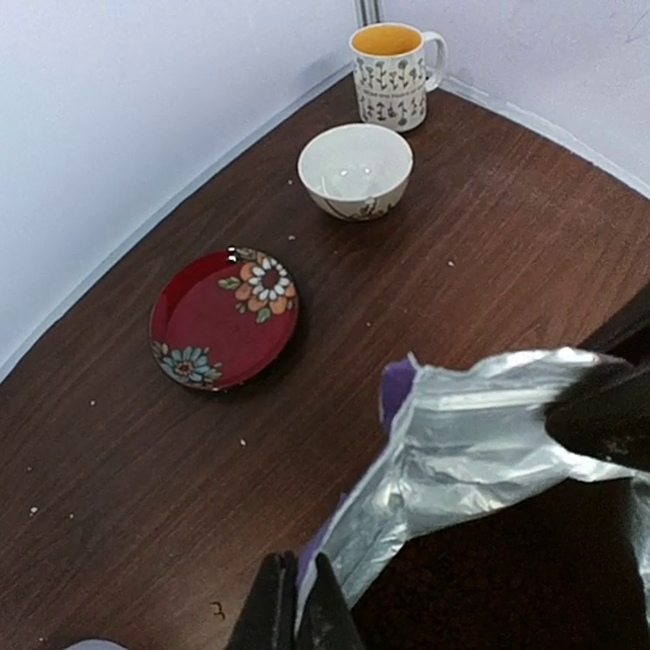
Does the red flowered plate fit in 20cm of space side to side?
[A] No
[B] Yes

B

distance from the small ceramic bowl at [355, 165] to the red flowered plate at [222, 318]?
[A] 22.3cm
[B] 10.5cm

A

